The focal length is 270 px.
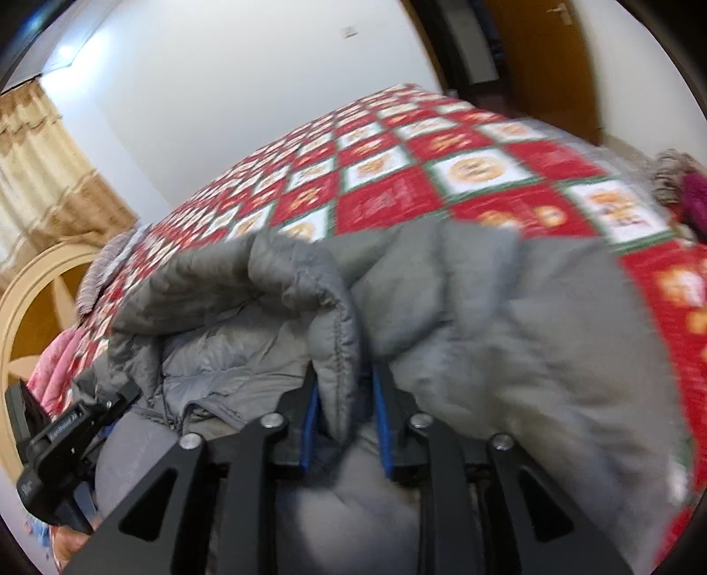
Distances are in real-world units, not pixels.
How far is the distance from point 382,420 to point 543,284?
94mm

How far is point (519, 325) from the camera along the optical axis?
9.5cm

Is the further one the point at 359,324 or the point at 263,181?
the point at 263,181

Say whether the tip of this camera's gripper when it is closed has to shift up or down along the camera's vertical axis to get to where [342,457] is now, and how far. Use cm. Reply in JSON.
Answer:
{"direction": "down", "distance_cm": 2.5}

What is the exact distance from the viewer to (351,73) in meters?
1.36

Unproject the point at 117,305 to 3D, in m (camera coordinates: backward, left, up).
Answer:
(-0.566, 0.644, -0.015)

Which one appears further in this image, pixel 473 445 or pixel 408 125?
pixel 408 125

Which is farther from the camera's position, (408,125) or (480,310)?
(408,125)

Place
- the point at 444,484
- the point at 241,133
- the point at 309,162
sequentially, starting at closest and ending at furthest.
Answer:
the point at 444,484, the point at 309,162, the point at 241,133

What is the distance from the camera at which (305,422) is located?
0.274ft

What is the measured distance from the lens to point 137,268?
0.69m

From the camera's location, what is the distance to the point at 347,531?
6.6 centimetres

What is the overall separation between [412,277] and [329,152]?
400mm

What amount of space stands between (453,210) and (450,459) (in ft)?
0.58

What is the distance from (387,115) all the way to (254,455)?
1.940 feet

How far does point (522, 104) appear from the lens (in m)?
1.53

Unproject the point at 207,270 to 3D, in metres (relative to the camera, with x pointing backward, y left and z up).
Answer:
(-0.158, 0.089, 0.019)

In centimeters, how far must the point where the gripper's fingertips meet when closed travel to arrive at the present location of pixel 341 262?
6.1

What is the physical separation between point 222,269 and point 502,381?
15.8 centimetres

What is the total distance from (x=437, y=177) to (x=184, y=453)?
26.8 cm

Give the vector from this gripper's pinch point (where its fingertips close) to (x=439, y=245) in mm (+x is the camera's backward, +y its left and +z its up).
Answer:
(-3, -48, 65)

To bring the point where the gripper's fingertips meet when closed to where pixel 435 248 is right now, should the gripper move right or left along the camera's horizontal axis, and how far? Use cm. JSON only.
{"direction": "right", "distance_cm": 4.5}

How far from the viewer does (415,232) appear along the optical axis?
0.464 ft

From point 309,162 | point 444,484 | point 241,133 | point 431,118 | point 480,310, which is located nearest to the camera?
point 444,484

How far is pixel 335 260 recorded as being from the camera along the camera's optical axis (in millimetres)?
147

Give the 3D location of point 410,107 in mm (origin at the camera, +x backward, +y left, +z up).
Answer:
(-455, -138, 409)

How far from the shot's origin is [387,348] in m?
0.12
